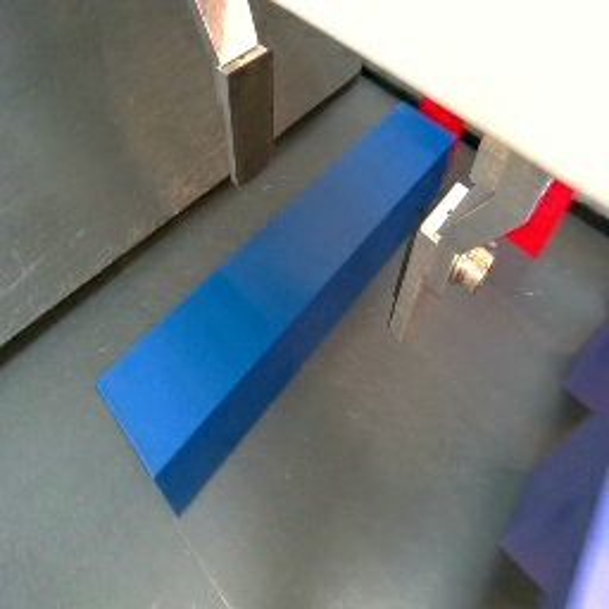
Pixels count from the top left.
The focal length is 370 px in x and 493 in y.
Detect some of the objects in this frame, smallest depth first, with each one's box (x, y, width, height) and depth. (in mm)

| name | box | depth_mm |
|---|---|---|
| purple block | [502, 414, 107, 181] | 121 |
| blue rectangular block | [98, 105, 354, 406] | 131 |
| purple block | [564, 319, 45, 93] | 168 |
| red block | [507, 181, 66, 76] | 213 |
| red block | [419, 98, 45, 57] | 225 |

